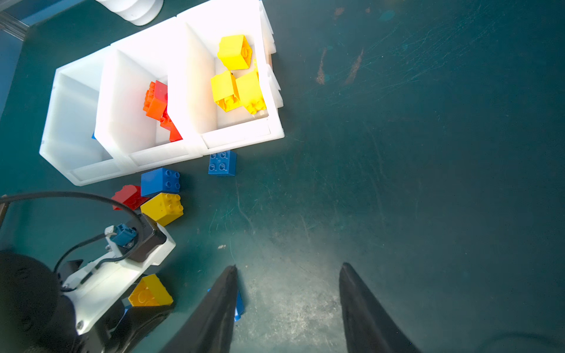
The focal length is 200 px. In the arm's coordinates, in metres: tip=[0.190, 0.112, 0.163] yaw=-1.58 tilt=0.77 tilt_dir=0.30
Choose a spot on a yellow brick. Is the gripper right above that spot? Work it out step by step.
Yellow brick: pixel (163, 207)
Going straight down, the gripper lands at: (317, 242)
Error right in the picture ≈ -0.206 m
Error up in the picture ≈ 0.040 m
Picture right, in the arm's axes = (cos(yaw), sin(yaw)) = (cos(-1.58), sin(-1.58)) = (-0.009, -1.000)
Picture up, in the arm's axes = (-sin(yaw), cos(yaw)) = (1.000, -0.009)
Move = error right × picture right + error up × picture up = -0.206 × (-0.009, -1.000) + 0.040 × (1.000, -0.009) = (0.042, 0.206) m
Target = tip + move = (0.190, 0.112) + (0.042, 0.206) = (0.232, 0.318) m
Length of the move = √(0.042² + 0.206²) = 0.210 m
Lined up (within 0.02 m)? 0.210 ≥ 0.02, so no
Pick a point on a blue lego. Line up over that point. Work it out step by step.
Blue lego: pixel (159, 180)
Going straight down, the gripper lands at: (317, 242)
Error right in the picture ≈ -0.218 m
Error up in the picture ≈ 0.076 m
Picture right, in the arm's axes = (cos(yaw), sin(yaw)) = (cos(-1.58), sin(-1.58)) = (-0.009, -1.000)
Picture up, in the arm's axes = (-sin(yaw), cos(yaw)) = (1.000, -0.009)
Move = error right × picture right + error up × picture up = -0.218 × (-0.009, -1.000) + 0.076 × (1.000, -0.009) = (0.078, 0.217) m
Target = tip + move = (0.190, 0.112) + (0.078, 0.217) = (0.268, 0.329) m
Length of the move = √(0.078² + 0.217²) = 0.231 m
Lined up before moving (within 0.02 m)? 0.231 ≥ 0.02, so no
